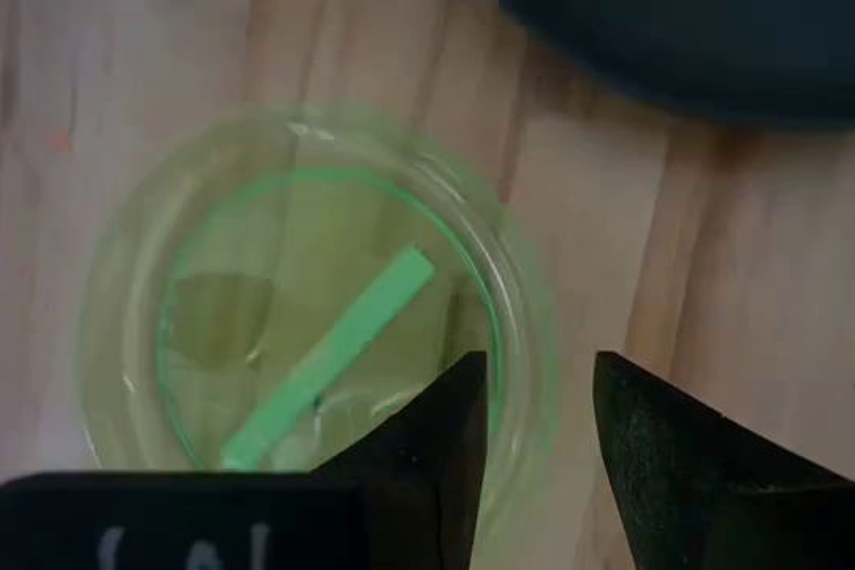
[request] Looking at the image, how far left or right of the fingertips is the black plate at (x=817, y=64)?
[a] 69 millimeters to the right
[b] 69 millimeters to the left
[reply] a
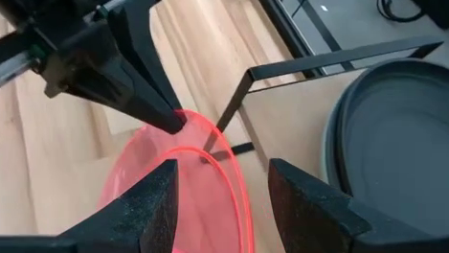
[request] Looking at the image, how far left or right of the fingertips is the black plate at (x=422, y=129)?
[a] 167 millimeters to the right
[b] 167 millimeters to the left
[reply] a
